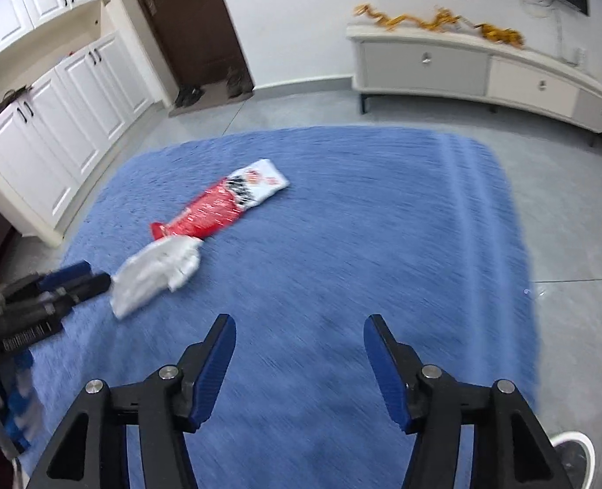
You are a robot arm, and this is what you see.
(1) Say the depth of the spot at pixel (393, 109). (in mm)
Solution: Approximately 1155 millimetres
(2) Tell me if the spot at pixel (425, 198) is nearer to the camera than 96 millimetres. Reply YES or NO.
Solution: NO
(3) Which is farther from the spot the photo was taken from, the spot at pixel (345, 122) or the spot at pixel (444, 220)?
Solution: The spot at pixel (345, 122)
(4) Which one is farther, camera-wise: the spot at pixel (432, 309) or the spot at pixel (471, 118)?
Solution: The spot at pixel (471, 118)
(5) Say the depth of the spot at pixel (180, 123). (in mm)
Solution: Approximately 1656 millimetres
(6) Quick check: how far is the spot at pixel (345, 122) from the spot at pixel (180, 123) (mm)?
Solution: Approximately 1220 millimetres
(7) Measure the spot at pixel (432, 309) to the spot at pixel (444, 220), straight line. (in mm)
Solution: Approximately 75 millimetres
